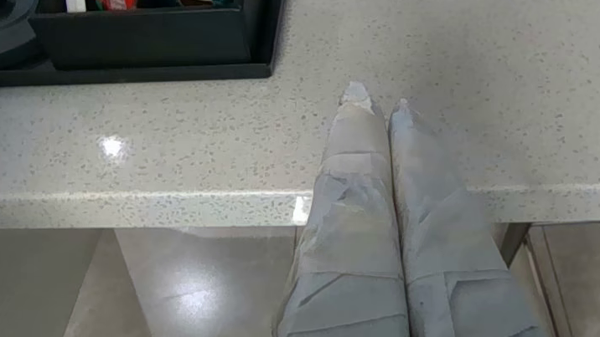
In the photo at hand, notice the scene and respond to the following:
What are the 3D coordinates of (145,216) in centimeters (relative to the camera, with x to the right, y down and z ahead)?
(-11.0, 3.4, 39.6)

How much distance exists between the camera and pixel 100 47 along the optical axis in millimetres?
437

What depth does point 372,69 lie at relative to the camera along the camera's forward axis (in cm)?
43.8

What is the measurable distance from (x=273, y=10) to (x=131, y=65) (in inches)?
5.24

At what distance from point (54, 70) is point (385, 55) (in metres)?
0.27

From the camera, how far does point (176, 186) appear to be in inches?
15.18

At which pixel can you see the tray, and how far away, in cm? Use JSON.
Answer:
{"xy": [53, 75], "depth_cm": 45.6}

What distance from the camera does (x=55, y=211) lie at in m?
0.40

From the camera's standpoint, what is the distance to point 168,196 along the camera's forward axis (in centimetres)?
38.4

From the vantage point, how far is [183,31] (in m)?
0.42

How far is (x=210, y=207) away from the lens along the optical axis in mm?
385

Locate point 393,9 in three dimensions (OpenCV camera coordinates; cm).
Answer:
(8.6, -14.5, 48.6)

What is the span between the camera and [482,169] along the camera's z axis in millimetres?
362
